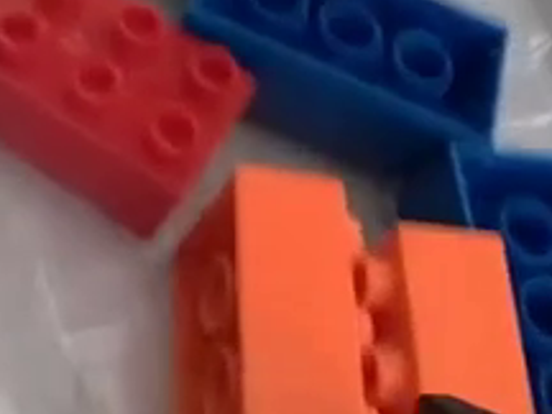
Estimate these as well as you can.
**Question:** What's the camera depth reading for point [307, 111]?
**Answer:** about 17.6 cm

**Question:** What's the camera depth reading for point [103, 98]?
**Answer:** about 14.4 cm

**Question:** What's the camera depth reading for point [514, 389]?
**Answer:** about 13.9 cm

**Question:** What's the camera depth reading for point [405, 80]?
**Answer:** about 17.8 cm

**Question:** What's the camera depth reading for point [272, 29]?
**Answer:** about 17.2 cm

